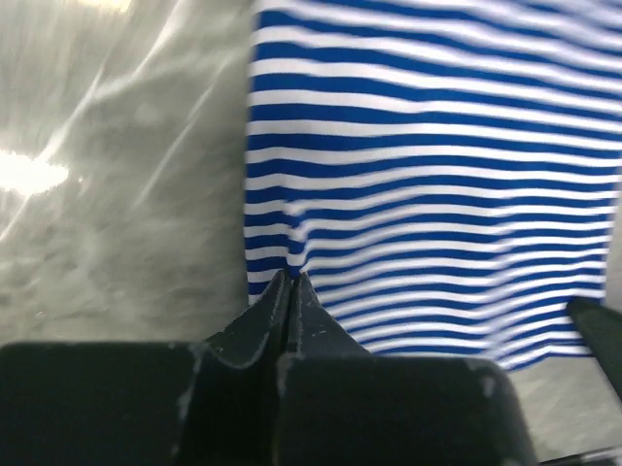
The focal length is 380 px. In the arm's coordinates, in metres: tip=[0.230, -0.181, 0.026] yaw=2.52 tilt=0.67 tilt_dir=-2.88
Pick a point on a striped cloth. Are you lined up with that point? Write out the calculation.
Striped cloth: at (434, 140)
Where the gripper would land if lowered straight down: (279, 264)
Gap right in the image ≈ 0.073 m
Gap up in the image ≈ 0.050 m
Image right, in the arm's axes = (cos(yaw), sin(yaw)) = (cos(2.52), sin(2.52)) = (-0.813, 0.582)
Image up, in the arm's axes = (-sin(yaw), cos(yaw)) = (-0.582, -0.813)
Move = gap right × image right + gap up × image up = 0.073 × (-0.813, 0.582) + 0.050 × (-0.582, -0.813) = (-0.088, 0.002) m
Goal = tip + move = (0.230, -0.181) + (-0.088, 0.002) = (0.142, -0.179) m
Distance to move = √((-0.088)² + 0.002²) = 0.088 m
Lined up (within 0.02 m)? 0.088 ≥ 0.02, so no
